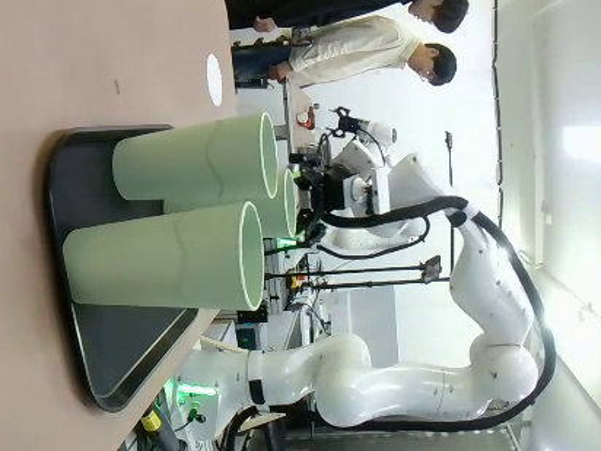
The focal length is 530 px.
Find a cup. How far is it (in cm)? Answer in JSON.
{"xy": [196, 257], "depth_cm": 37.8}
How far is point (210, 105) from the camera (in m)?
0.858
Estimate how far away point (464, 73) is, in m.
3.515
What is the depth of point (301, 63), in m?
2.357
